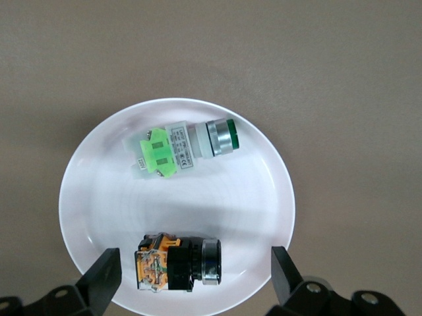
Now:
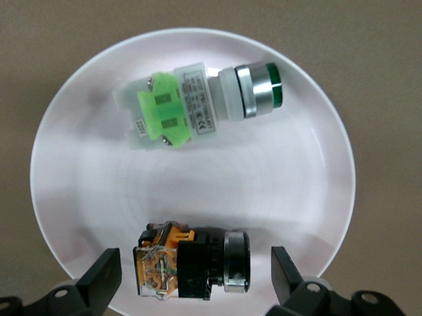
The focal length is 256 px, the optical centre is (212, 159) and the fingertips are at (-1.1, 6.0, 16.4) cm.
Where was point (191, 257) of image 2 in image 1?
[177, 258]
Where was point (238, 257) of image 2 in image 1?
[212, 258]
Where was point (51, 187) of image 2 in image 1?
[72, 205]
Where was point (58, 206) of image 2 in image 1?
[76, 218]
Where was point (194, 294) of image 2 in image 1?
[180, 287]
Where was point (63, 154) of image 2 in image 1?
[82, 181]
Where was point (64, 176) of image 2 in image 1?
[82, 196]
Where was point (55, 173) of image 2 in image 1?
[76, 194]
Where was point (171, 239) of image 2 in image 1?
[163, 245]
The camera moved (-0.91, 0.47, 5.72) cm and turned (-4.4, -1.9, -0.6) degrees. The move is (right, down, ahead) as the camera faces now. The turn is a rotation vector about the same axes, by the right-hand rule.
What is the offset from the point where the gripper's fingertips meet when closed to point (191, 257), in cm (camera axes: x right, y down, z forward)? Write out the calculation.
Same point in image 1: (177, 258)
Lens distortion: small
Without the rotation = (177, 258) rotated by (4.4, 1.9, 0.6) degrees = (186, 235)
Shift in y = 235 - 257 = -22 px
Pixels from centre = 235 - 159 = 76 px
Depth = (focal length * move down - pixels from centre * move ahead) / shift = (256 * 0.47 - 76 * 5.72) / (-22) = (120.32 - 434.72) / (-22) = -314.4 / (-22) = 14.3 cm
Right of the camera = (x - centre x) * depth / focal length = (191 - 212) * 14.3 / 256 = -1.2 cm
Down from the camera = (y - centre y) * depth / focal length = (257 - 159) * 14.3 / 256 = 5.5 cm
From the fingertips = (right, down, depth) - fingertips = (-1.2, 5.5, 14.3) - (-1.1, 6.0, 16.4) = (-0.1, -0.5, -2.1) cm
Between the fingers? yes
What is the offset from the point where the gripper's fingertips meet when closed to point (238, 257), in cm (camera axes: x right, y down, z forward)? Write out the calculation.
Same point in image 1: (212, 258)
Lens distortion: small
Without the rotation = (212, 258) rotated by (4.4, 1.9, 0.6) degrees = (219, 236)
Shift in y = 236 - 257 = -21 px
Pixels from centre = 236 - 159 = 77 px
Depth = (focal length * move down - pixels from centre * move ahead) / shift = (256 * 0.47 - 77 * 5.72) / (-21) = (120.32 - 440.44) / (-21) = -320.12 / (-21) = 15.2 cm
Right of the camera = (x - centre x) * depth / focal length = (238 - 212) * 15.2 / 256 = 1.5 cm
Down from the camera = (y - centre y) * depth / focal length = (257 - 159) * 15.2 / 256 = 5.8 cm
From the fingertips = (right, down, depth) - fingertips = (1.5, 5.8, 15.2) - (-1.1, 6.0, 16.4) = (2.6, -0.2, -1.2) cm
Between the fingers? maybe
